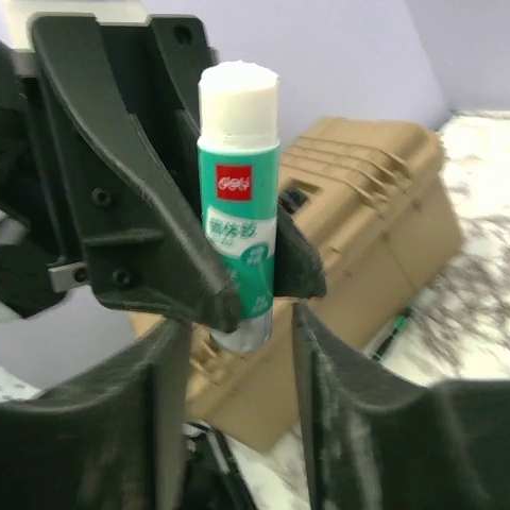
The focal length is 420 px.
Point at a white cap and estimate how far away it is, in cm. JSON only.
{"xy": [239, 90], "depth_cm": 9.3}
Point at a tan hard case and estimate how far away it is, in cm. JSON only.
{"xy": [378, 217], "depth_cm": 46.7}
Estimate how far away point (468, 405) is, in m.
0.033
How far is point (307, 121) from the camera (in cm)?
75.3
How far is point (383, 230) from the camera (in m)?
0.477
